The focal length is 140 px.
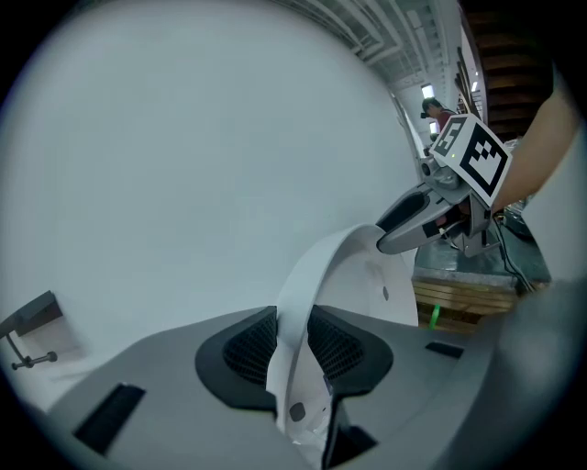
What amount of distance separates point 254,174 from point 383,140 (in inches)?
33.95

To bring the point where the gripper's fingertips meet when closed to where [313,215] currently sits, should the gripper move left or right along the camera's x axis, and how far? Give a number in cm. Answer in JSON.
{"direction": "right", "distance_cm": 4.2}

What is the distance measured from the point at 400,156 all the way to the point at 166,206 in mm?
1375

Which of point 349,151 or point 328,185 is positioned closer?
point 328,185

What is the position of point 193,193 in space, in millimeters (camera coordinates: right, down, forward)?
(-160, -68, 192)

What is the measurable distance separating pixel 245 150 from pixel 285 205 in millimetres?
137

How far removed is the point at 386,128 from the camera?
0.723 metres

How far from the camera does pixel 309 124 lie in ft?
1.067

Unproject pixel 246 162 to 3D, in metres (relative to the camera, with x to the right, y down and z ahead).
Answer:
(-0.087, -0.137, 0.239)

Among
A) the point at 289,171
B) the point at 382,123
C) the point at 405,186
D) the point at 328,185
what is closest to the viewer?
the point at 289,171

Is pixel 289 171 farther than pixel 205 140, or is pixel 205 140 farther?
pixel 289 171

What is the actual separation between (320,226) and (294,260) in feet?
0.356

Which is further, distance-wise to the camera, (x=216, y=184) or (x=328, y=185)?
(x=328, y=185)

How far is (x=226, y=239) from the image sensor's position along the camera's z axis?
22.2 cm

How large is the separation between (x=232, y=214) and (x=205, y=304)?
162mm

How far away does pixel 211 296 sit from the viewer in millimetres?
205

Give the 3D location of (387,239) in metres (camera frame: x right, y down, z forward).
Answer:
(0.120, 0.005, 0.156)

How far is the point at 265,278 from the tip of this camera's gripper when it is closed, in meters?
0.164

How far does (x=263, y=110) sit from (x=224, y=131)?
0.117 m

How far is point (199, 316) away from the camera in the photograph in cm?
19.1

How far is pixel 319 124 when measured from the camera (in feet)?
1.139

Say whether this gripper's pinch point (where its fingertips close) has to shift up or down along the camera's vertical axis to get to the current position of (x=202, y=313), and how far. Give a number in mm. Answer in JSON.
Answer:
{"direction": "down", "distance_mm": 81}

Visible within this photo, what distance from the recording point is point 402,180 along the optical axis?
0.800m

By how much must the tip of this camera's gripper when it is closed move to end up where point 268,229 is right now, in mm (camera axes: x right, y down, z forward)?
(-54, -65, 154)

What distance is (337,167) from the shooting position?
0.380m

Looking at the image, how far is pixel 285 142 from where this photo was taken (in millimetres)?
285

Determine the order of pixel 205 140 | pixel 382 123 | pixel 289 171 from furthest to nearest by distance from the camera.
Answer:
pixel 382 123, pixel 289 171, pixel 205 140
